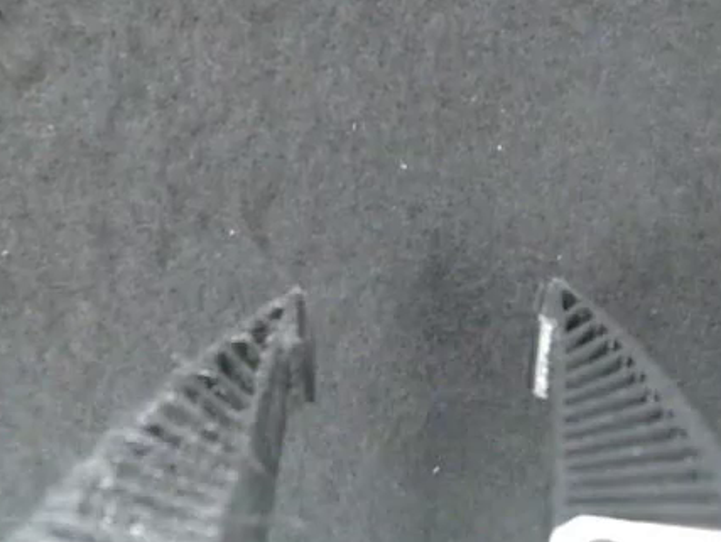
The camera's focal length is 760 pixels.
**Is the spot at pixel [254, 120] at less than 100 millimeters from the camera? Yes or no?**
no

**Checking: how far is the spot at pixel [120, 146] from my camera right now?**
about 164 millimeters

**How far away does the spot at pixel [249, 178] sit from the point where this was shot?**
about 163 millimeters

**Compute the norm of the vector from the spot at pixel [269, 135] to the spot at pixel [461, 289].**
about 53 millimeters

**What depth would a depth sensor at the camera report for the spot at pixel [269, 135]?**
about 164 millimeters

**Estimate how far from the lens the spot at pixel [461, 289] is.**
about 160 millimeters

**Check whether the distance from the camera to the spot at pixel [90, 78] is below 300 millimeters. Yes or no?**
yes

**How much distance separates the camera from the spot at pixel [500, 534]?**
about 155 millimeters

